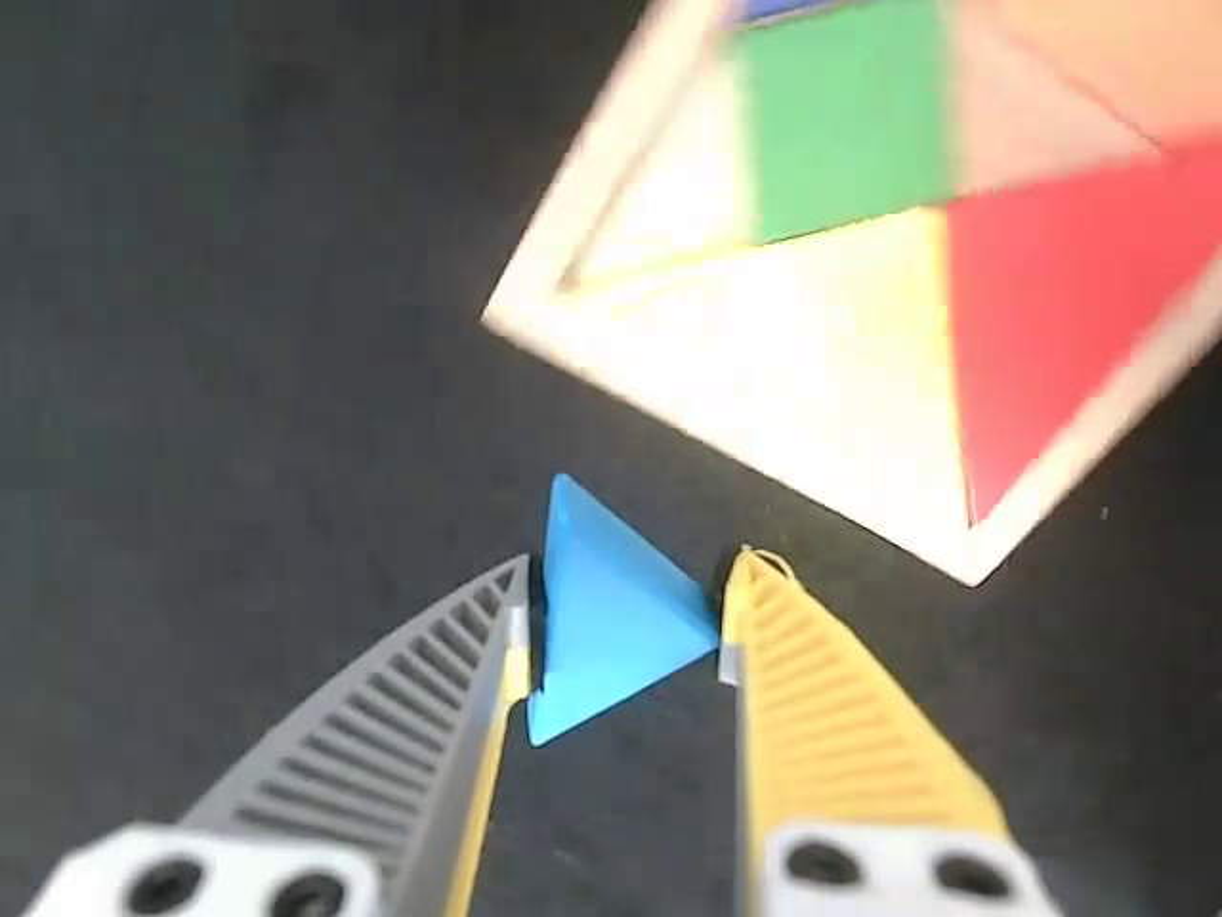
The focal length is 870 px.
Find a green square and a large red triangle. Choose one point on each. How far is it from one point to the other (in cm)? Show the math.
Green square: pixel (846, 123), depth: about 15.5 cm
Large red triangle: pixel (1066, 266), depth: about 16.3 cm
Gap in the image plane: about 4.9 cm
Depth gap = 16.3 - 15.5 = 0.8 cm
Distance = sqrt(gap in the image plane^2 + depth gap^2) = sqrt(4.9^2 + 0.8^2) = 5.0 cm
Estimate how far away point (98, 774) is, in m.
0.236
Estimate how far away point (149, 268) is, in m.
0.175
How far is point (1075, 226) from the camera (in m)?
0.160
